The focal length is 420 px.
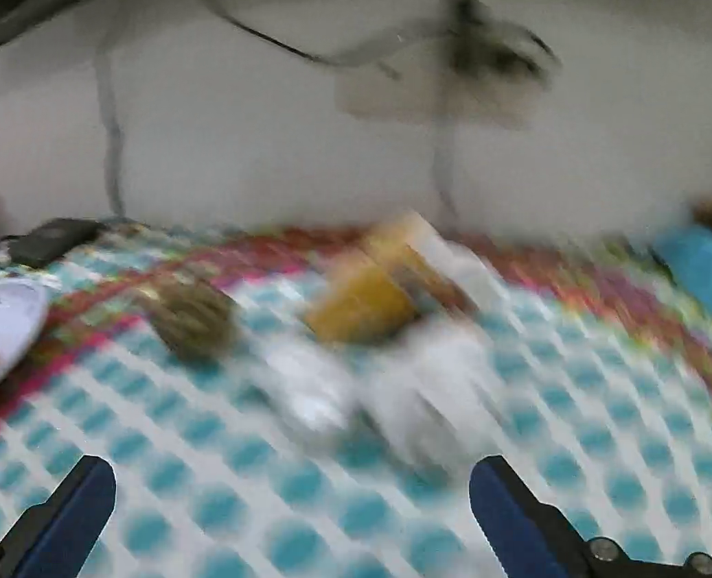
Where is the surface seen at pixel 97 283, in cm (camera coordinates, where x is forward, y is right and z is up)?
(36.0, -25.2, 1.1)

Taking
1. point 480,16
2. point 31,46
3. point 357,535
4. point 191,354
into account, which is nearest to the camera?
point 357,535

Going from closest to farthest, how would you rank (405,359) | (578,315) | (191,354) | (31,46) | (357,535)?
1. (357,535)
2. (405,359)
3. (191,354)
4. (578,315)
5. (31,46)

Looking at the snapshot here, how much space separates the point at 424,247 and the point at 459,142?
205mm

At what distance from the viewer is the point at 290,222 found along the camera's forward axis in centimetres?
45.1

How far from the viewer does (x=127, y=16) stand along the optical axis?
0.35 meters

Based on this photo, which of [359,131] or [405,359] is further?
[359,131]

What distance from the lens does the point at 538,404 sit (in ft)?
0.71

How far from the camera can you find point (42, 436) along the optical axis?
19.0 cm

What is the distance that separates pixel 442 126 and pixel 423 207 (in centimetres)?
8.6

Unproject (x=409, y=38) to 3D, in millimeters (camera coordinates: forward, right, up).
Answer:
(337, 57, 230)

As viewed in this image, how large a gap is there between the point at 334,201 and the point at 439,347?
28.0cm

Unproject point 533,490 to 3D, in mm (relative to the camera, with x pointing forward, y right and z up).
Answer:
(167, 85, -89)

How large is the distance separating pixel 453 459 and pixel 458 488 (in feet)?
0.09

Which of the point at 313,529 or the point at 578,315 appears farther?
the point at 578,315

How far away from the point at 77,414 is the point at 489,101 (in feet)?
1.36

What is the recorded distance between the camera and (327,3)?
332mm

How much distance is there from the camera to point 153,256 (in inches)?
15.96

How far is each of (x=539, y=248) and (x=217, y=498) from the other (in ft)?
1.17

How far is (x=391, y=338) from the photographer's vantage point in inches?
10.59

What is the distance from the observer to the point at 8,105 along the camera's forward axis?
0.41 metres

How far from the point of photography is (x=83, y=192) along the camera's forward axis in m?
0.47

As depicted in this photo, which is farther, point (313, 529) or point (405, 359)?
point (405, 359)
